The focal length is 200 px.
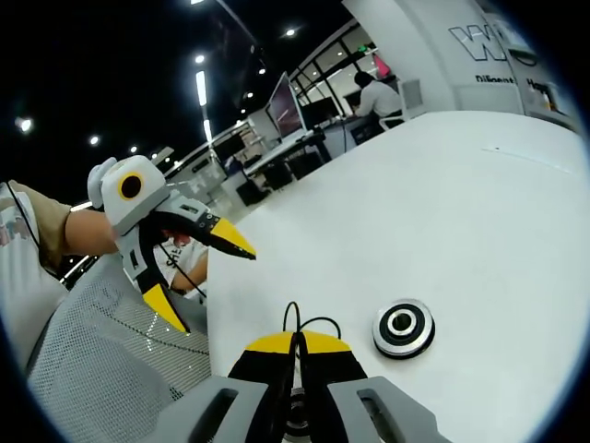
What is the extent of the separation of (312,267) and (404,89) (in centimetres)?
177.2

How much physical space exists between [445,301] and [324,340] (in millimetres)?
102

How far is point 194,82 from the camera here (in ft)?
6.65

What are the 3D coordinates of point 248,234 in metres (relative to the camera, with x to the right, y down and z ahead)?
(-0.106, 0.001, 0.415)

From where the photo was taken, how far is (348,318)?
0.488 ft

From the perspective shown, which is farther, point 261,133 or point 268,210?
point 261,133

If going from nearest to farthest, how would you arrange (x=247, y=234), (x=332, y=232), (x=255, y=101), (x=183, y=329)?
(x=183, y=329) < (x=332, y=232) < (x=247, y=234) < (x=255, y=101)

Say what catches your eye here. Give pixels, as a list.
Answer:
- rings (312, 323)

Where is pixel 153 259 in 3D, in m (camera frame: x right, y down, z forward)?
(-0.144, 0.025, 0.156)

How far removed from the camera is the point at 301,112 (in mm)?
536

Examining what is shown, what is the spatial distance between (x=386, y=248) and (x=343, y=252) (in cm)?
5.1

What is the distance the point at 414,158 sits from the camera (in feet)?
1.09

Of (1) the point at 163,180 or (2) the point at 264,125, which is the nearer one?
(1) the point at 163,180

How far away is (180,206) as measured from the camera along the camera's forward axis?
0.588ft

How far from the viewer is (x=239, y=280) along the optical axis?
0.28 meters

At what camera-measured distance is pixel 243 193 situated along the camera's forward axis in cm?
333.0

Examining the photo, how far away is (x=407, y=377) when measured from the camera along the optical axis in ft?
0.28

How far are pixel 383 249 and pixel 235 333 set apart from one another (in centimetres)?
18.7
